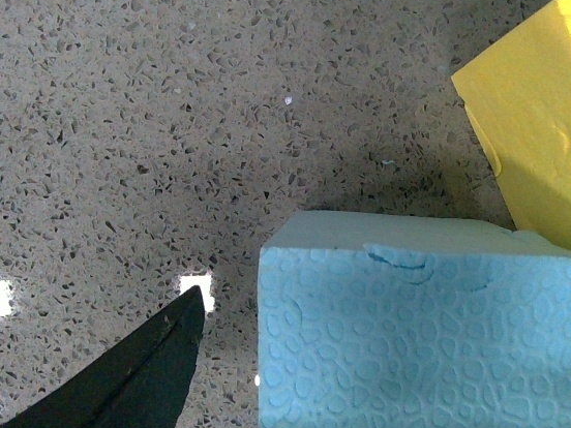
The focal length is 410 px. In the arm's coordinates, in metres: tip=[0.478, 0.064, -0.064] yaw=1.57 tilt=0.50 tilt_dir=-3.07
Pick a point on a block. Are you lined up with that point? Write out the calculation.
Block: at (424, 333)
Going straight down, the gripper lands at: (364, 296)
Offset right in the image ≈ 0.009 m
Offset up in the image ≈ 0.001 m
Image right, in the arm's axes = (cos(yaw), sin(yaw)) = (cos(1.57), sin(1.57)) = (0.001, 1.000)
Image up, in the arm's axes = (-sin(yaw), cos(yaw)) = (-1.000, 0.001)
Move = offset right * image right + offset up * image up = 0.009 * (0.001, 1.000) + 0.001 * (-1.000, 0.001) = (-0.001, 0.009) m
New position = tip + move = (0.478, 0.064) + (-0.001, 0.009) = (0.477, 0.073) m
Distance to move = sqrt((-0.001)^2 + 0.009^2) = 0.009 m
Lined up (within 0.02 m)? 0.009 < 0.02, so yes
